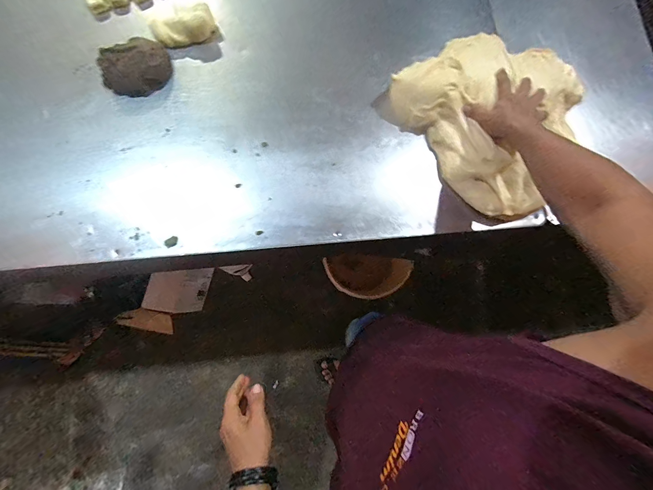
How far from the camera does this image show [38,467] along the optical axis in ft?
3.921

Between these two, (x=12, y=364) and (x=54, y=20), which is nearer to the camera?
(x=54, y=20)

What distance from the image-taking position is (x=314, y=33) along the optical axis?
63.7 centimetres

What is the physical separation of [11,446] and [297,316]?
1.304 m

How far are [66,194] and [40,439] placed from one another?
1.366 meters

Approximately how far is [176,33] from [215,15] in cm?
10.1

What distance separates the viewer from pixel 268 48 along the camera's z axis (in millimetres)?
629

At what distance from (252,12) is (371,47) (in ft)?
0.937

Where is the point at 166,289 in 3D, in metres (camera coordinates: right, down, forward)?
(-0.634, 0.178, 1.117)

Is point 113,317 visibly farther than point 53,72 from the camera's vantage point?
Yes

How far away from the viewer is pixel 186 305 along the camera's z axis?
3.841ft

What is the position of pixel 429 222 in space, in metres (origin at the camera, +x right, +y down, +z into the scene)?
(0.198, -0.043, 0.542)

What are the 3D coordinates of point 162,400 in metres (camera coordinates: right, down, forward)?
(-0.699, 0.665, 1.204)

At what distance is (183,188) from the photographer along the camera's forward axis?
557mm

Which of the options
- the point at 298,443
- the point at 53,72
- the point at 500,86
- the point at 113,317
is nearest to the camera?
the point at 500,86

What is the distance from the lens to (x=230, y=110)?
588 mm

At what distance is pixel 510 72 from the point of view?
21.24 inches

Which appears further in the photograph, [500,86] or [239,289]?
[239,289]

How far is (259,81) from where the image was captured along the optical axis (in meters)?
0.611

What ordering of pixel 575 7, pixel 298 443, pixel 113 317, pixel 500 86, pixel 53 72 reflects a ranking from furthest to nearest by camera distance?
pixel 298 443
pixel 113 317
pixel 575 7
pixel 53 72
pixel 500 86

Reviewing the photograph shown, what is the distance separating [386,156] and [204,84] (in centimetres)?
41.8

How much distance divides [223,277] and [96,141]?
78.1 centimetres

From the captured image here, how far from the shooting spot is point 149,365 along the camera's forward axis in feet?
3.984
